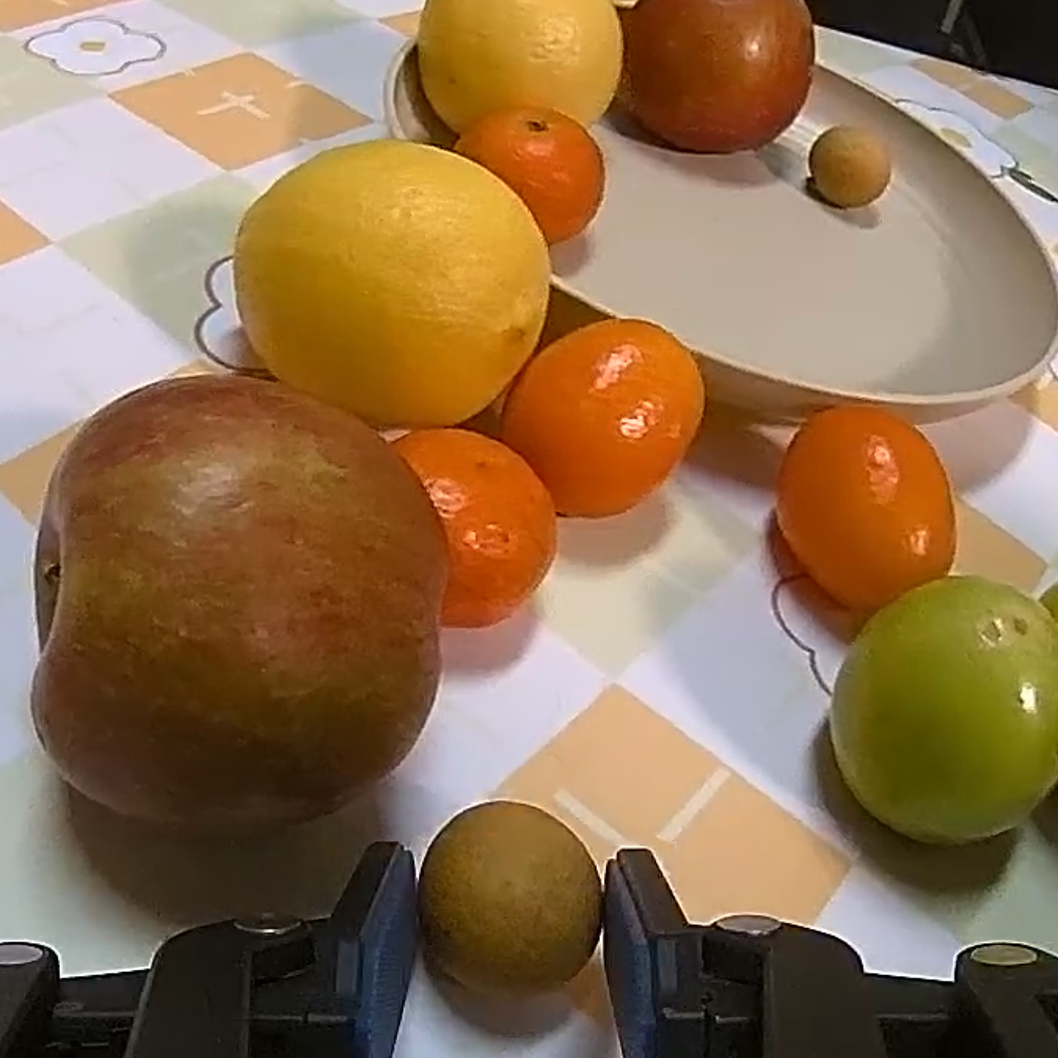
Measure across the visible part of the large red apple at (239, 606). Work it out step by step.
Real span ≈ 6.0 cm
Edges: (228, 831), (251, 378)
Apparent span = sqrt((251 - 228)^2 + (831 - 378)^2) = 454 px
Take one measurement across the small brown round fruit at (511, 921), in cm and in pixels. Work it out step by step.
Real span ≈ 2.8 cm
Edges: (511, 801), (511, 999)
Apparent span = 999 - 801 = 198 px
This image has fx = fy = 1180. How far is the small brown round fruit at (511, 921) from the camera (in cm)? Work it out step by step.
Distance = focal length * real span / apparent span = 1180 * 2.8 / 198 = 16.7 cm
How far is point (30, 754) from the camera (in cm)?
17.7
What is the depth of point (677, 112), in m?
0.32
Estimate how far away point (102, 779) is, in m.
0.14
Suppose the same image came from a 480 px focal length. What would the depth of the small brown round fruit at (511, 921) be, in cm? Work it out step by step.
Distance = focal length * real span / apparent span = 480 * 2.8 / 198 = 6.8 cm
